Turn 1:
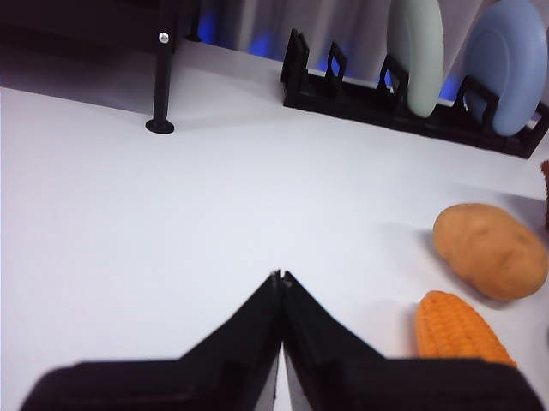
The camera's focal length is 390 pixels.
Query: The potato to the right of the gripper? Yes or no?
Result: Yes
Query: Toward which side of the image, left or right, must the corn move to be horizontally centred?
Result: Left
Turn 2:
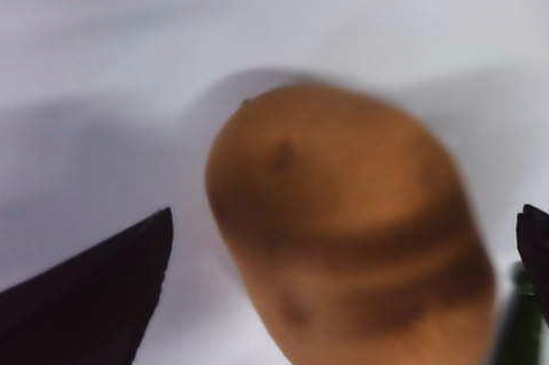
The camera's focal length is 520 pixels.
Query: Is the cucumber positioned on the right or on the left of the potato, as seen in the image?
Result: Right
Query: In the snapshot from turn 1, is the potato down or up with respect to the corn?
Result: Up
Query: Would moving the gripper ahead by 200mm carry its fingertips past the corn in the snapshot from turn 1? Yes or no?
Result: Yes
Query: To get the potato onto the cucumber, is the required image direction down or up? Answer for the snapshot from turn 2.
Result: Down
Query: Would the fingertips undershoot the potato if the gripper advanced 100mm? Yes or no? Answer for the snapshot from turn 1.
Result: Yes
